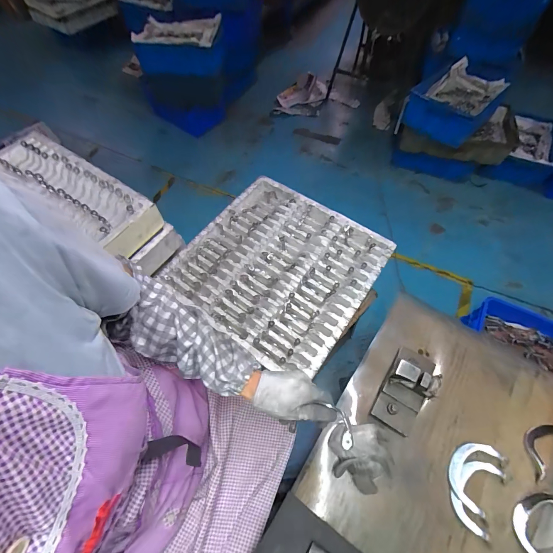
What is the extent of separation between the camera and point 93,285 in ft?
0.90

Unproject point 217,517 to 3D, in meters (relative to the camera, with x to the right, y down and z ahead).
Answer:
(-0.095, 0.389, 0.465)

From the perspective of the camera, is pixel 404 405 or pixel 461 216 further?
pixel 461 216

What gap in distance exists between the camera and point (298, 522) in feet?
1.35

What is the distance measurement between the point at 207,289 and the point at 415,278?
111.1 centimetres

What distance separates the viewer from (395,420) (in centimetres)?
45.6

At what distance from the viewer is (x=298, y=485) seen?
44.7 cm

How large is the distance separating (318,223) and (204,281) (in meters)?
0.43

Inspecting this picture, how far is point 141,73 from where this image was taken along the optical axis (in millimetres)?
2176

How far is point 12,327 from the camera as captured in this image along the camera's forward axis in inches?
7.67

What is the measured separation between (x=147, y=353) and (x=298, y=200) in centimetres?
75.0

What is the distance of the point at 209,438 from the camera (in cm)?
48.7

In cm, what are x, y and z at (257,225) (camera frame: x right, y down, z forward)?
(-6.5, -17.2, 96.8)

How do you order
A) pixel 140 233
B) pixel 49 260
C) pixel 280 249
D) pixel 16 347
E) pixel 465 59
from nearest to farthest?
pixel 16 347 < pixel 49 260 < pixel 140 233 < pixel 280 249 < pixel 465 59

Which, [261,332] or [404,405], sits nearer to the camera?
[404,405]

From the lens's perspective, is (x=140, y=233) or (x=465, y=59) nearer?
(x=140, y=233)

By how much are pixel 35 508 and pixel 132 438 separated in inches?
3.34

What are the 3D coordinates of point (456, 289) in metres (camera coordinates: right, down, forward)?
(0.917, 0.064, 1.469)

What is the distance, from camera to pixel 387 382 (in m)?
0.47

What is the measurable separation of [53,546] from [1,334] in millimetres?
167

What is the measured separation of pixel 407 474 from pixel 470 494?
0.09m

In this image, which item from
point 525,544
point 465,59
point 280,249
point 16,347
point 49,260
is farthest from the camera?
point 465,59

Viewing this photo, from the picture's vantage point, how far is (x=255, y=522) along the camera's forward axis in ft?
1.55
